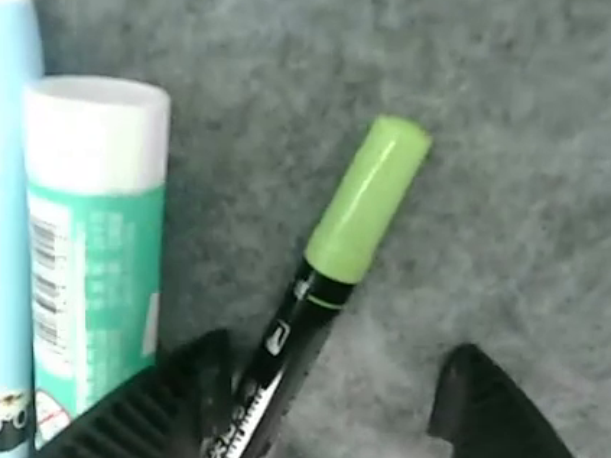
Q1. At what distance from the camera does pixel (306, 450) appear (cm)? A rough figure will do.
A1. 12 cm

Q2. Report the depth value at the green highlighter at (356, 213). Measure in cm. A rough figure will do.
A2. 10 cm

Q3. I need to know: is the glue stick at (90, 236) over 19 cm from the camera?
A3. Nope

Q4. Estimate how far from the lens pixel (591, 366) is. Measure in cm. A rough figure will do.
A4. 11 cm

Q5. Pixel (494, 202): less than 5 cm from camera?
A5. Nope

